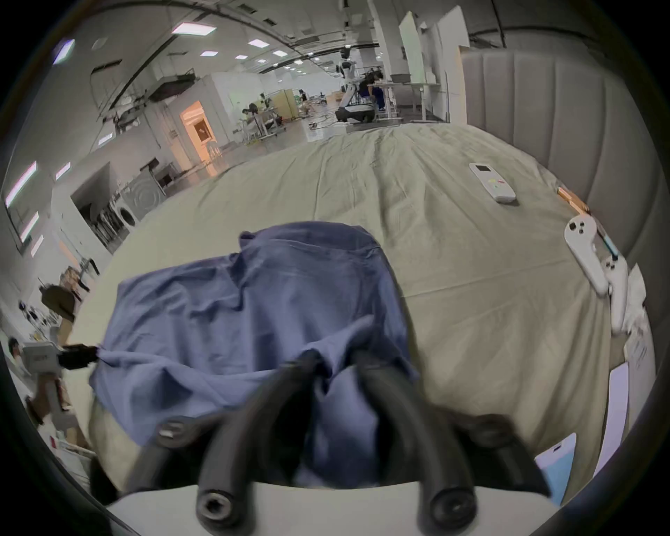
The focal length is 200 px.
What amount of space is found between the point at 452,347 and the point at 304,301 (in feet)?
0.46

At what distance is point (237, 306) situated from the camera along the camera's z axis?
20.3cm

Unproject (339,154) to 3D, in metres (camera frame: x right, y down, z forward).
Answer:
(0.013, -0.318, 0.497)

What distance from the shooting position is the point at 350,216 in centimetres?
28.9

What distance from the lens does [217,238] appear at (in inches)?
13.53

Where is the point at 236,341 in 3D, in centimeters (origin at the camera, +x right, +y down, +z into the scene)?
(-10.2, 7.6, 18.0)

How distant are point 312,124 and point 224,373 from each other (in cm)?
503.3

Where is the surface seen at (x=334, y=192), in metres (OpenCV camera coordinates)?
(-0.001, -0.139, 0.348)

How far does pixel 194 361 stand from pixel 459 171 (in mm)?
535

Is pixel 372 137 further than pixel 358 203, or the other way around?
pixel 372 137

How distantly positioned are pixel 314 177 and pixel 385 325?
369mm

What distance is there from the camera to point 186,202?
62.7 cm

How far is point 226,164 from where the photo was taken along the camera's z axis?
354.0 cm

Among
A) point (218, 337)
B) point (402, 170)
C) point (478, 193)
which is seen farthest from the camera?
point (402, 170)

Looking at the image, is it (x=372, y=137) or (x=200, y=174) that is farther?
(x=200, y=174)

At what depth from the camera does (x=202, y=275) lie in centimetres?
25.0

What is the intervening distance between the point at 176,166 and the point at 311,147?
7.52 meters

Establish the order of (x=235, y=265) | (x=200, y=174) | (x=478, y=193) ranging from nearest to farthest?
(x=235, y=265) → (x=478, y=193) → (x=200, y=174)

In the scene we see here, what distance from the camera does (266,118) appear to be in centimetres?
476.2

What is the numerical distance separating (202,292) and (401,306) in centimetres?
24.9

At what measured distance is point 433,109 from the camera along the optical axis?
2.60 metres

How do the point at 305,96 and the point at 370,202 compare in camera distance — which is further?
the point at 305,96

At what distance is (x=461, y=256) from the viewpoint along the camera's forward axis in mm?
200
